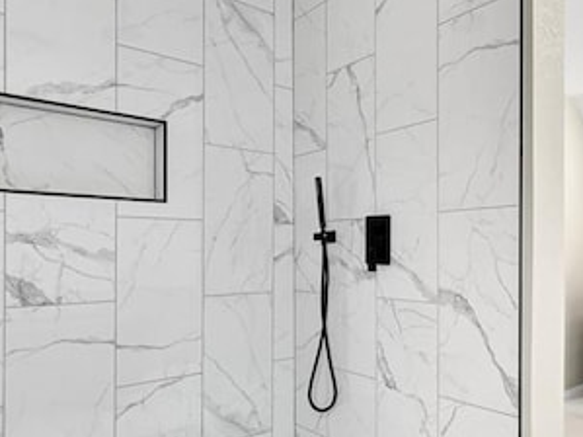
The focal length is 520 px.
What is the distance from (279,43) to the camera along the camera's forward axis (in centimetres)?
255

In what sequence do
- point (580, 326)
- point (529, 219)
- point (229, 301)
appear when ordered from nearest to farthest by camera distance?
point (529, 219)
point (229, 301)
point (580, 326)

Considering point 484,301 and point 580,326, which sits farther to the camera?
point 580,326

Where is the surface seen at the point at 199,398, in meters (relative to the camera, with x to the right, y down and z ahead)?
(-0.35, 0.75, 2.24)

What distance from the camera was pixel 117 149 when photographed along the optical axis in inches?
87.4

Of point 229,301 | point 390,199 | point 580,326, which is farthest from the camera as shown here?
point 580,326

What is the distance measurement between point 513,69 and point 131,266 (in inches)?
60.5

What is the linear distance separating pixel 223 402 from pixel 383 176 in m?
1.18

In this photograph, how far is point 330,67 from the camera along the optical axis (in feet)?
7.63

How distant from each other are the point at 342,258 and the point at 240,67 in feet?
3.11

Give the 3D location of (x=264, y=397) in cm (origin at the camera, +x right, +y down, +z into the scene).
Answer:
(-10, 81, 239)

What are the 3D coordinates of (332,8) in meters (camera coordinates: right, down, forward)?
(0.20, -0.89, 2.34)

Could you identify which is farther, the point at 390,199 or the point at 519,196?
the point at 390,199

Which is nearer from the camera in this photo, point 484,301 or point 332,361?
point 484,301

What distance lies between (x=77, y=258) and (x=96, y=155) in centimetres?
40

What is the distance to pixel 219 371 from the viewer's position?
2292 millimetres

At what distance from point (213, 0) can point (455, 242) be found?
4.86 ft

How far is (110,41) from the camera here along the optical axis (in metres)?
2.17

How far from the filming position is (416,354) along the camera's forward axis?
181 centimetres

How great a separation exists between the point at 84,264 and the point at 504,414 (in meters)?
1.54

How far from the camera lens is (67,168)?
213cm

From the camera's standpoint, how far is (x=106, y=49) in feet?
7.09

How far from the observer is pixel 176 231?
2.25 metres
